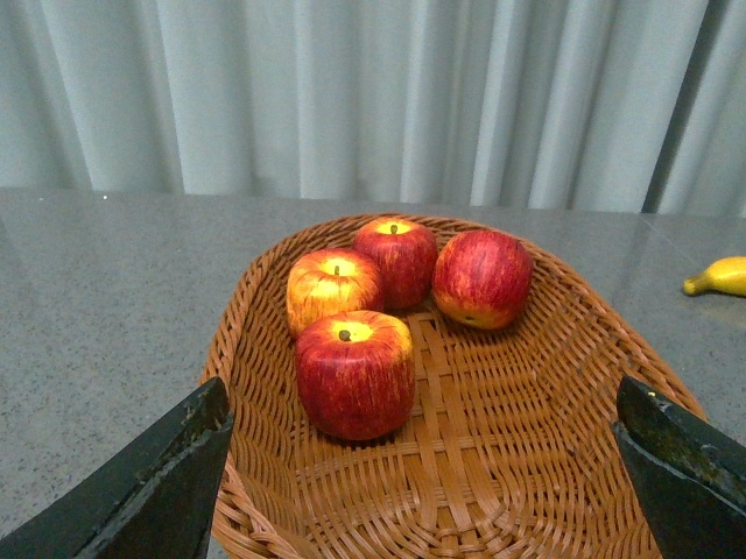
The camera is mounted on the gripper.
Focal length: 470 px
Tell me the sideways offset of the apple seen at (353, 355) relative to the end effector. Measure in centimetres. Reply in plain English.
Measured sideways from the fingers, the position of the apple seen at (353, 355) is 1.8 cm left.
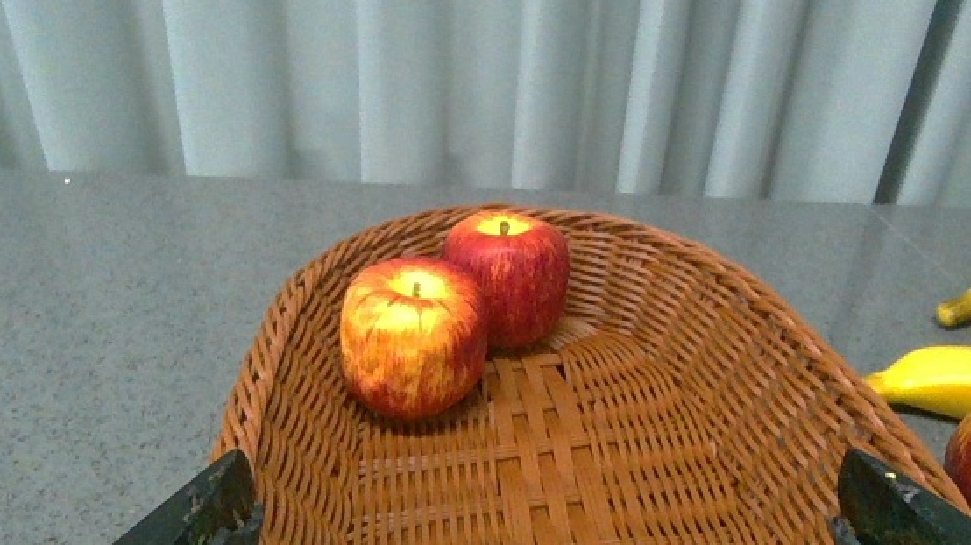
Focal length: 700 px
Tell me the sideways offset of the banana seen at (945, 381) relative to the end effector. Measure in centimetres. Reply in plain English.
Measured sideways from the fingers, the position of the banana seen at (945, 381) is 23.3 cm right.
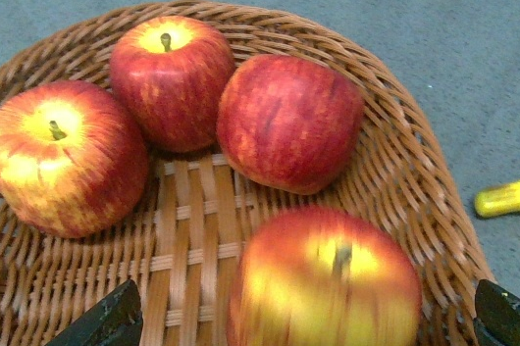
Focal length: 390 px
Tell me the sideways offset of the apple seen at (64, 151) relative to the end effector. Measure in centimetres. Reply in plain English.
Measured sideways from the fingers, the position of the apple seen at (64, 151) is 9.3 cm left.
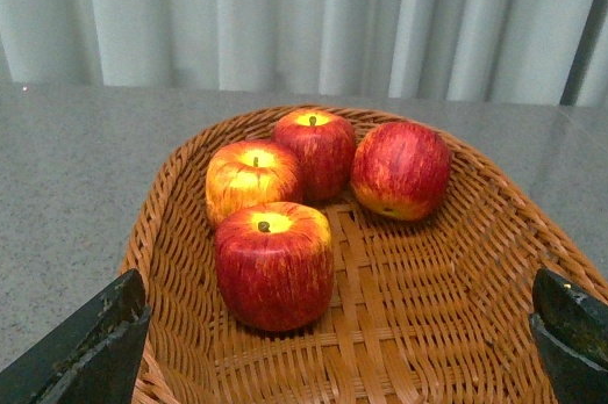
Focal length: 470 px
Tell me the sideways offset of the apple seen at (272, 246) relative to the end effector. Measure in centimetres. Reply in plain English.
Measured sideways from the fingers, the position of the apple seen at (272, 246) is 1.7 cm left.
